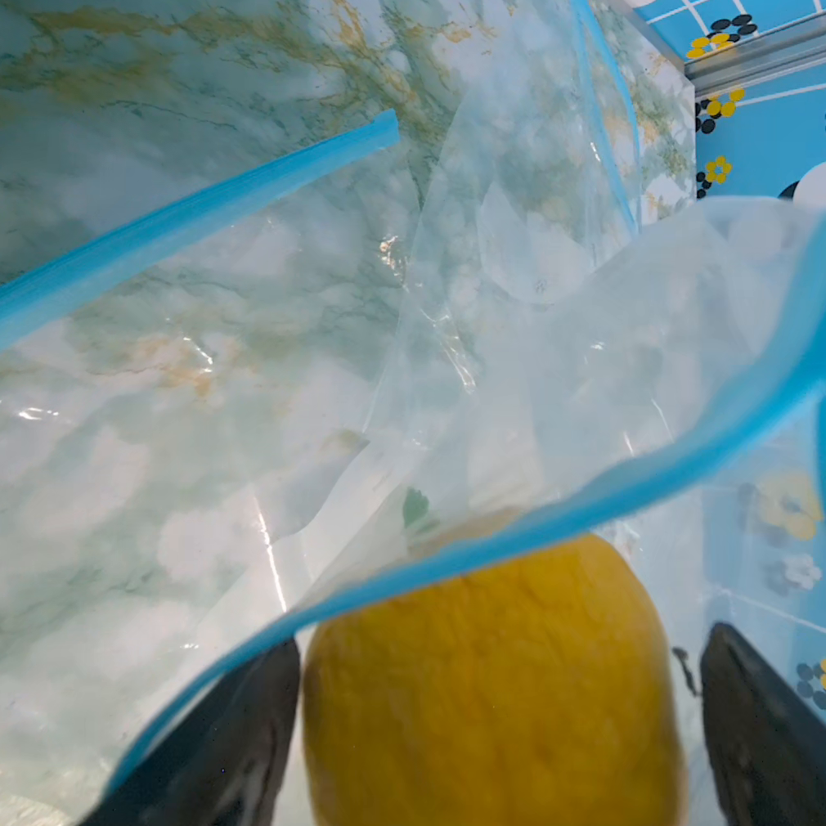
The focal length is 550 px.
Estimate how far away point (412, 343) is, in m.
0.312
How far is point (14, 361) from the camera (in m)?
0.180
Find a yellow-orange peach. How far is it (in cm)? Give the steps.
Location: (488, 696)
Edge pixels: (303, 698), (672, 698)
Size in the image = 672 - 303 = 369 px
Actual size ≈ 5.9 cm
Depth = focal length × actual size / size in the image = 550 × 5.9 / 369 = 8.8 cm
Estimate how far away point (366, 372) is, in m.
0.287
